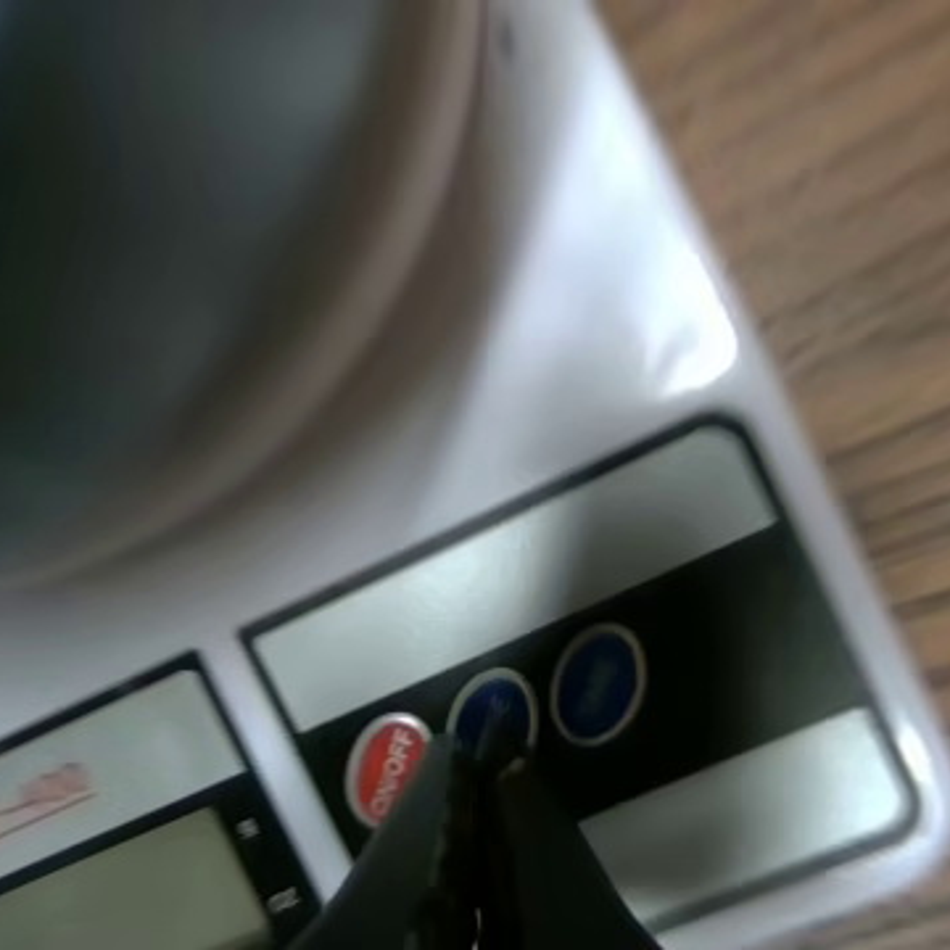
width of the blue button at x=602, y=663 in scene	1.1 cm.
the white scale depth from viewpoint	11.4 cm.
camera depth of the blue button at x=602, y=663	10.4 cm.
